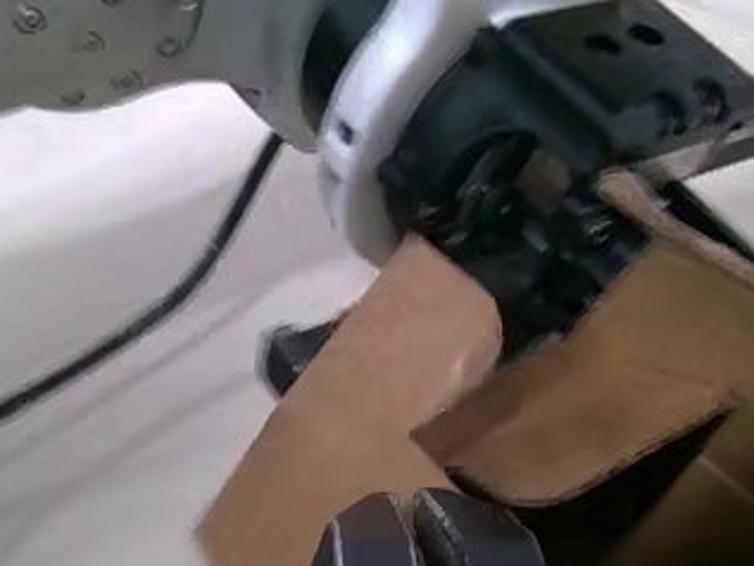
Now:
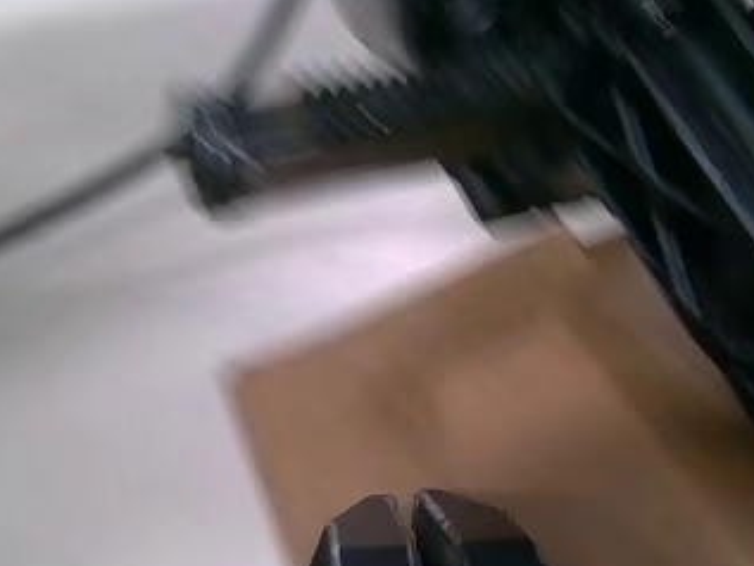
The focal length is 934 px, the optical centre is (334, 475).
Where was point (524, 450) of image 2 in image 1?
out of view
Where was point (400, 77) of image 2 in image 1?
moved
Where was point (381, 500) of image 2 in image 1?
on the gripper
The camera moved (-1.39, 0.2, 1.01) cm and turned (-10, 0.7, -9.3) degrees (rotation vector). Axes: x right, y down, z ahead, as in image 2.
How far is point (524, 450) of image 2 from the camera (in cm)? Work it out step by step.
Same point in image 1: out of view, so can't triangulate
Estimated depth ~ 11.5 cm
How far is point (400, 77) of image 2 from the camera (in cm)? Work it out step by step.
Same point in image 1: it moved, so can't triangulate
Estimated depth ~ 12.0 cm
